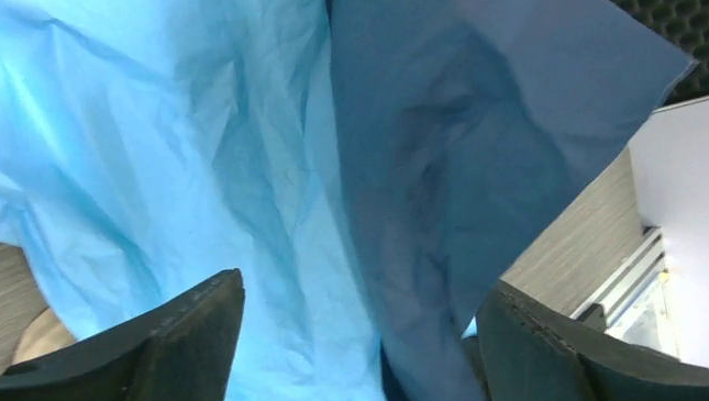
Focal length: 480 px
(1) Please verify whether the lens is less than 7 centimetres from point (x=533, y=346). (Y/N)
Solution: N.
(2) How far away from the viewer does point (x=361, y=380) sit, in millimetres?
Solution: 311 millimetres.
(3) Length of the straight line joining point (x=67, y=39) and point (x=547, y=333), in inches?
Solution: 8.8 inches.
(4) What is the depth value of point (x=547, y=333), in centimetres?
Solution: 9.2 centimetres.
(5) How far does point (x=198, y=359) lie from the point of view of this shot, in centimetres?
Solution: 11.0 centimetres.
